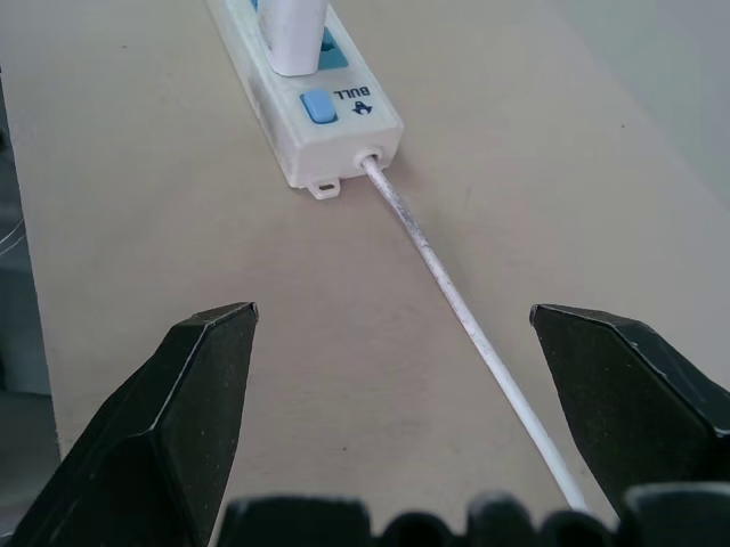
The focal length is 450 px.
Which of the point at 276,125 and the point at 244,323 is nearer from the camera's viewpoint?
the point at 244,323

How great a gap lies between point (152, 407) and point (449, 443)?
0.530 ft

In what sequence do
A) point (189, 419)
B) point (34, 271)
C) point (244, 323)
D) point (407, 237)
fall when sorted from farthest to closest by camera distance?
point (407, 237)
point (34, 271)
point (244, 323)
point (189, 419)

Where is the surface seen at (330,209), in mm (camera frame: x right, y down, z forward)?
(-15, -34, 235)

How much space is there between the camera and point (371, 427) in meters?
0.189

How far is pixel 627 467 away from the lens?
0.231ft

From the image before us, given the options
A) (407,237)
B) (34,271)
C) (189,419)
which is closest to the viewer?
(189,419)

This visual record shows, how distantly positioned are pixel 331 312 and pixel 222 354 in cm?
12.8

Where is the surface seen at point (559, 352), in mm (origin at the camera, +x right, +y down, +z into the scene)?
(41, 16, 91)

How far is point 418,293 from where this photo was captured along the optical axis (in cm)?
22.7

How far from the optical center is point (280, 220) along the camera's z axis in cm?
22.2

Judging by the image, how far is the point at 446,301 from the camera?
0.230 metres

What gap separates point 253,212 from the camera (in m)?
0.220

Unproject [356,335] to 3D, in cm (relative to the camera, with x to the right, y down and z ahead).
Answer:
(-0.1, 2.8, 20.6)

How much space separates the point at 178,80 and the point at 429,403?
214mm

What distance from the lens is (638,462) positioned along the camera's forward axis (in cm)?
6.8

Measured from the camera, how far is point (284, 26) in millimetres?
195

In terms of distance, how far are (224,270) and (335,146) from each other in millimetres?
76

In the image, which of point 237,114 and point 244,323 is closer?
point 244,323

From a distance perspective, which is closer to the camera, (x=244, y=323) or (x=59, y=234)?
(x=244, y=323)

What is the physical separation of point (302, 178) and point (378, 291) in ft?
0.215

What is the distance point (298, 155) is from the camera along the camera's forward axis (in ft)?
0.666

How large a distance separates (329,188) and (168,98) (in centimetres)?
9.8
